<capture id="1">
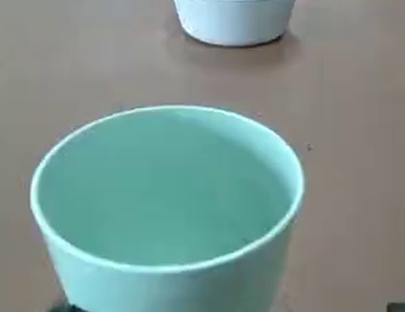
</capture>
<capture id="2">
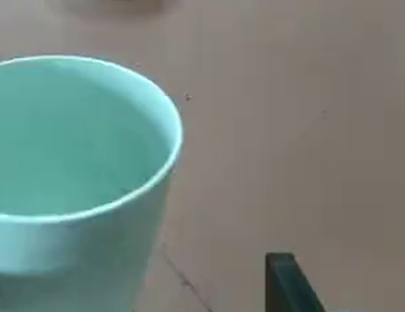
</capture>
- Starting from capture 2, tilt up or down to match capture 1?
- up
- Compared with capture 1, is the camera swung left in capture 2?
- no
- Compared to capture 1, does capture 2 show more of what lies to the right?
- yes
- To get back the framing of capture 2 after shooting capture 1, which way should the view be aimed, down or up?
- down
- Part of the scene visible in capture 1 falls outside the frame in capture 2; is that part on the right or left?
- left
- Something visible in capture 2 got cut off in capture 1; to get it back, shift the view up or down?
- down
